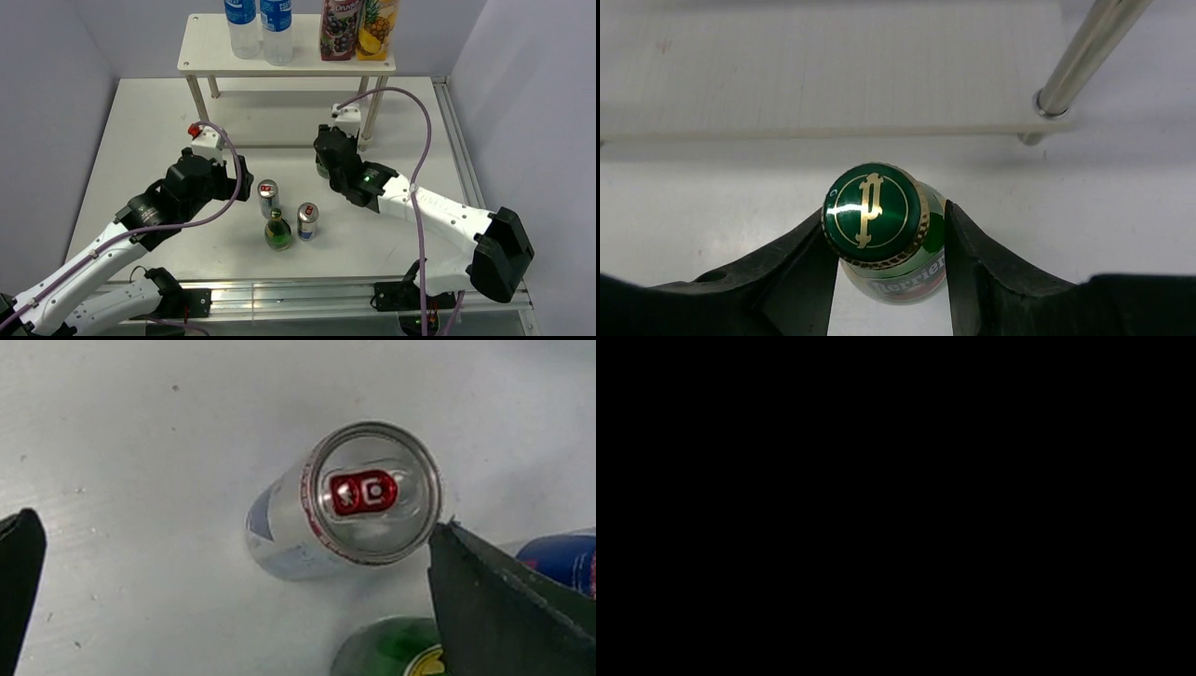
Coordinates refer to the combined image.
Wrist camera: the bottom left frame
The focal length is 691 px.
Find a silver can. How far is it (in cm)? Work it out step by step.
Location: (361, 493)
Endpoints: (301, 460), (392, 562)
Apparent size = sqrt((392 - 301)**2 + (562 - 460)**2) = 137 px
Real size ~ 4.9 cm
Depth = focal length * real size / apparent size = 691 * 4.9 / 137 = 24.7 cm
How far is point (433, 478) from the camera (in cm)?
25.4
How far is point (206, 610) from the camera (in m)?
0.36
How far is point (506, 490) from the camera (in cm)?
40.4
